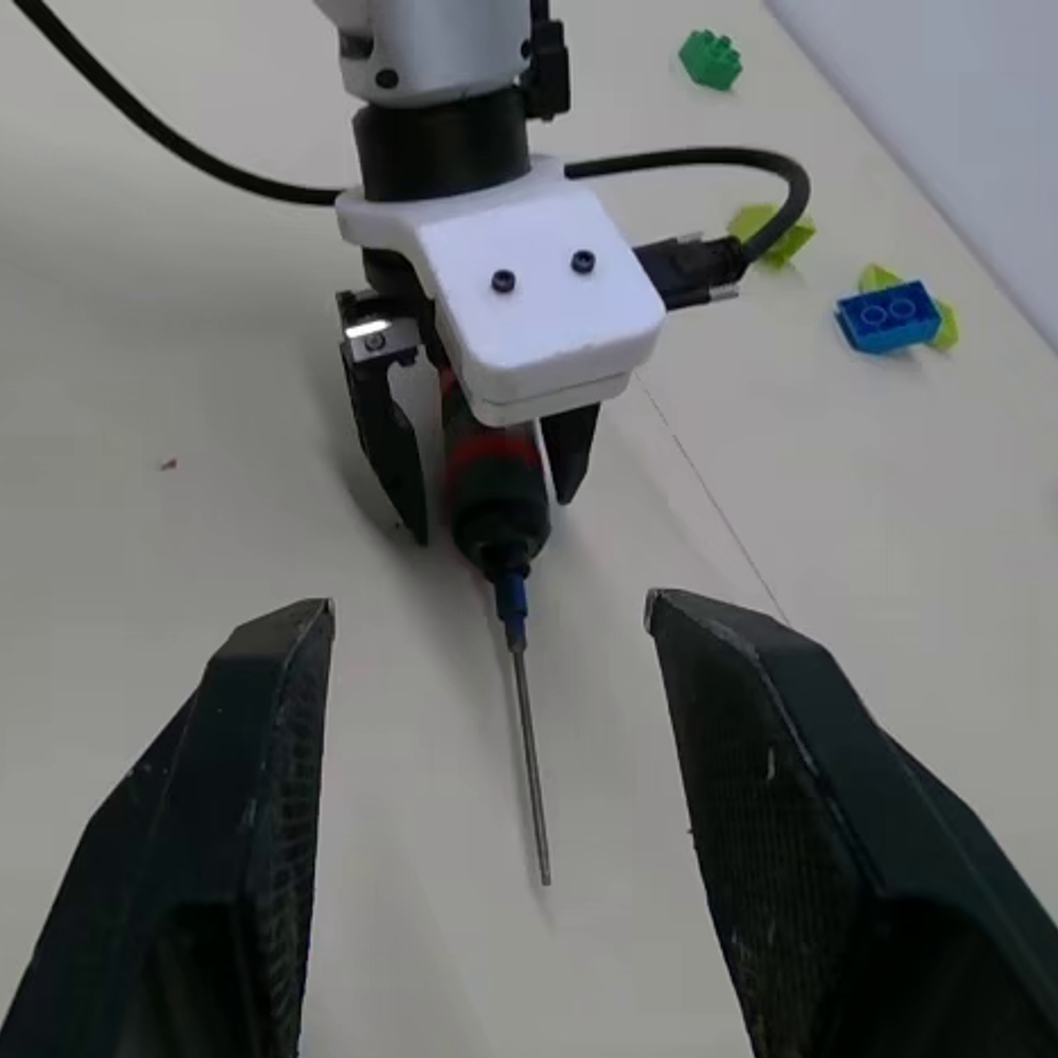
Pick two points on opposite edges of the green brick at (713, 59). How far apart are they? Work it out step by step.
Real size ~ 4.2 cm
Endpoints: (683, 45), (740, 73)
Apparent size = sqrt((740 - 683)**2 + (73 - 45)**2) = 64 px
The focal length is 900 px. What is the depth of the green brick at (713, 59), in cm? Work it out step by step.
Depth = focal length * real size / apparent size = 900 * 4.2 / 64 = 59.1 cm
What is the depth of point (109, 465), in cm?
28.0
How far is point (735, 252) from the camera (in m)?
0.249
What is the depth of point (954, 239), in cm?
61.6
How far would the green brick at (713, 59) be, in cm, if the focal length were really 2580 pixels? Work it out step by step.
Depth = focal length * real size / apparent size = 2580 * 4.2 / 64 = 169.3 cm
